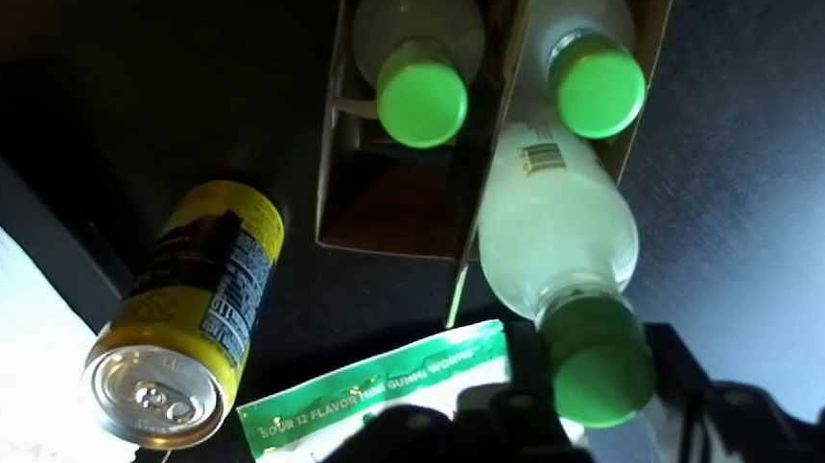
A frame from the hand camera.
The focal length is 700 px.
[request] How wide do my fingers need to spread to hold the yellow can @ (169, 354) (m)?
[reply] About 0.054 metres.
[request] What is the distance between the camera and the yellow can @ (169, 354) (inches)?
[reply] About 10.5 inches.
